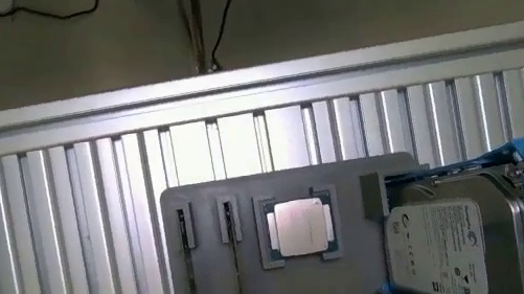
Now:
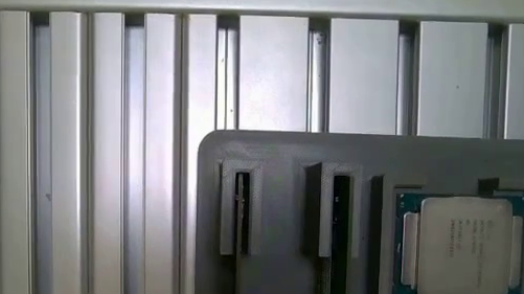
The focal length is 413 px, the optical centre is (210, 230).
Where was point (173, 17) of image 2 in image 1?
[135, 134]
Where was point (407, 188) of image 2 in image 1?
[266, 201]
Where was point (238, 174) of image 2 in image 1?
[177, 210]
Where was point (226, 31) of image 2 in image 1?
[164, 136]
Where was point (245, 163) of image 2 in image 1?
[180, 205]
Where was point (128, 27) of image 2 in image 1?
[114, 144]
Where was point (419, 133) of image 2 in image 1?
[273, 169]
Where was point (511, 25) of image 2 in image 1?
[313, 103]
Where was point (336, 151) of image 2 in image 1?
[228, 187]
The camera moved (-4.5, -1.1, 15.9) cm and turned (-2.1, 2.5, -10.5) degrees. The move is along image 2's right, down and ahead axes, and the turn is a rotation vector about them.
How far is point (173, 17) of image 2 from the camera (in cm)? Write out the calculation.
In image 1: (135, 134)
Lens distortion: small
Without the rotation = (135, 134) rotated by (2.1, -2.5, 10.5) degrees = (136, 103)
Shift in y = 103 − 17 = 86 px
Pixels from centre = 103 − 230 = -127 px
Depth = (focal length × move down − pixels from centre × move ahead) / shift = (413 × (-1.1) − (-127) × 15.9) / 86 = (-454.3 − (-2019.3)) / 86 = 1565 / 86 = 18.2 cm
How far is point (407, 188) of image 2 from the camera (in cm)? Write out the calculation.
In image 1: (266, 201)
Lens distortion: small
Without the rotation = (266, 201) rotated by (2.1, -2.5, 10.5) degrees = (254, 195)
Shift in x = 254 − 407 = -153 px
Pixels from centre = 254 − 210 = 44 px
Depth = (focal length × move right − pixels from centre × move ahead) / shift = (413 × (-4.5) − 44 × 15.9) / (-153) = (-1858.5 − 699.6) / (-153) = -2558.1 / (-153) = 16.7 cm
